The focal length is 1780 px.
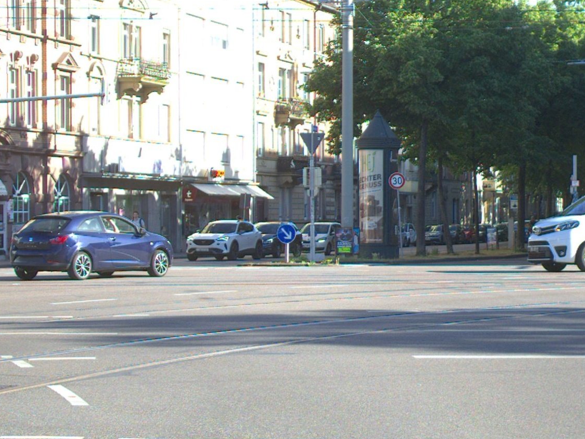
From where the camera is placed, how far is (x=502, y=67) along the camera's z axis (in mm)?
68717

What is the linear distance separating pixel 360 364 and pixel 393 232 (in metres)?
48.7

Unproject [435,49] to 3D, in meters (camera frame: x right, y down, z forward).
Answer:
(5.31, -6.27, 66.04)

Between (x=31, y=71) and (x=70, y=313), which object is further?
(x=31, y=71)

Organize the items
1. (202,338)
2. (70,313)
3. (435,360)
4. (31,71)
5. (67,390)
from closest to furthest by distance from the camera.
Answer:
(67,390), (435,360), (202,338), (70,313), (31,71)

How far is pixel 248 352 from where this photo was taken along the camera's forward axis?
17.4 metres

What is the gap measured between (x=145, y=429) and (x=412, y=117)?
59.4 meters

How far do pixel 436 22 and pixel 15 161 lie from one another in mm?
17250

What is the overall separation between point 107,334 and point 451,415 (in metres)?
7.72

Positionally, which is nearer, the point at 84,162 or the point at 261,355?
the point at 261,355

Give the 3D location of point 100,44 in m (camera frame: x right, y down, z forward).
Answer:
(-8.29, -7.51, 77.27)

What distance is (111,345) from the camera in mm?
18135

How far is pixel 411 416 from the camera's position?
12.4 m

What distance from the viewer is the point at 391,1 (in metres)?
69.6

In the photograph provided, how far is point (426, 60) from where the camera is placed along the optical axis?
2603 inches

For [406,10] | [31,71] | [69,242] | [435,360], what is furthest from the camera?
[31,71]

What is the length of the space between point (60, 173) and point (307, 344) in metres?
56.5

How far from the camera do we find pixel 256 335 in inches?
770

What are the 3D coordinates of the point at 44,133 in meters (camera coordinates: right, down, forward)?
(-10.05, -3.46, 72.53)

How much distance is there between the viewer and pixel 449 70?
6679cm

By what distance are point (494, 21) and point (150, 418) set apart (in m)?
58.7

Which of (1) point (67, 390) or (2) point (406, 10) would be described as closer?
(1) point (67, 390)

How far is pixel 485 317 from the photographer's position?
22.4 metres
